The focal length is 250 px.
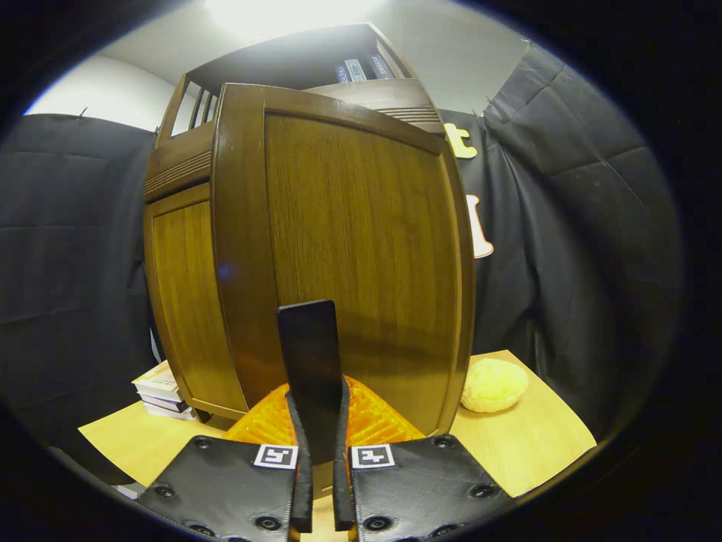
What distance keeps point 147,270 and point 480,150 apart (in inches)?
59.26

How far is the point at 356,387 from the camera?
12.6cm

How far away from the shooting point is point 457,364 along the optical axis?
282mm

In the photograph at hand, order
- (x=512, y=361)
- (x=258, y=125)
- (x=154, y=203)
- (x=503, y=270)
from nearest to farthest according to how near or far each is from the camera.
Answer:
(x=258, y=125) → (x=154, y=203) → (x=512, y=361) → (x=503, y=270)

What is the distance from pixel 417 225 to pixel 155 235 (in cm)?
44.4

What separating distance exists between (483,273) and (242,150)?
111.9 cm

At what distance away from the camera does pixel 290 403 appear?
0.335ft

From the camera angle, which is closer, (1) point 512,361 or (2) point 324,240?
(2) point 324,240

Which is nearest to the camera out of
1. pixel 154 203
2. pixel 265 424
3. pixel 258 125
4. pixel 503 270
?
pixel 265 424

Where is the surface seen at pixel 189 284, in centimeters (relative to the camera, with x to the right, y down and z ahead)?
(-28.3, 2.5, 33.0)

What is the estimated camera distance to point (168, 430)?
33.5cm

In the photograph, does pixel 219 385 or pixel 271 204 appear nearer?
pixel 271 204

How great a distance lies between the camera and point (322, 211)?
0.589 feet

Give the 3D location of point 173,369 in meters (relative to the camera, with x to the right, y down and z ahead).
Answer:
(-0.385, 0.240, 0.358)

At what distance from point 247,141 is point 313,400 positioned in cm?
19.4

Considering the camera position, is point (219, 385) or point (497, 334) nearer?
point (219, 385)

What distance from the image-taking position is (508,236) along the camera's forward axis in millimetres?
1002

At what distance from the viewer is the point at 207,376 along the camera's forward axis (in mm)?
350

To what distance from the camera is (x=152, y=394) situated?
14.80 inches

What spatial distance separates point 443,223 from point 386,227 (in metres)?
0.09

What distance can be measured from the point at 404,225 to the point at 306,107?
15.3 centimetres

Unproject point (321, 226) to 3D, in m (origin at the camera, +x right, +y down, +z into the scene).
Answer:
(-0.029, -0.039, 0.180)

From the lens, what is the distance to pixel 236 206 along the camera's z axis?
13.5 cm
